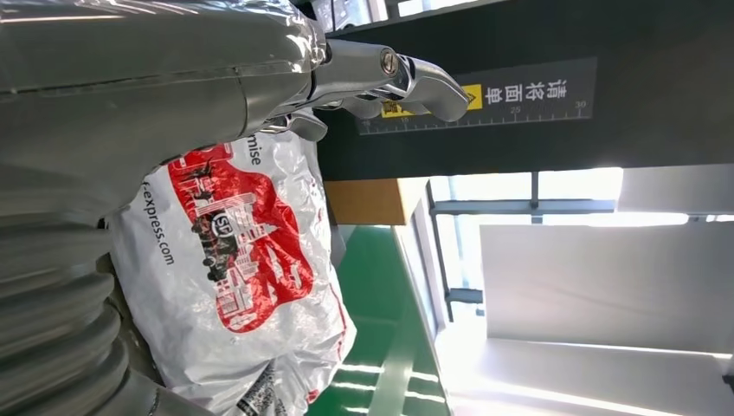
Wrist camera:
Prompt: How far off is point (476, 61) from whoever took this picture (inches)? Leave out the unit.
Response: 12.0

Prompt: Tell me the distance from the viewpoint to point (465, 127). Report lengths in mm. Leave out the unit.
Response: 344

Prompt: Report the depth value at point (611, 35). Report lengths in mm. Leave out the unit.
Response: 265

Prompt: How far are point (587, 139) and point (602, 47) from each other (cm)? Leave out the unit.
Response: 7.3

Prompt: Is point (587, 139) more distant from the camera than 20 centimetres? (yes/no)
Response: Yes.

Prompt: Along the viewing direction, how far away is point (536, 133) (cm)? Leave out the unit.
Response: 32.3

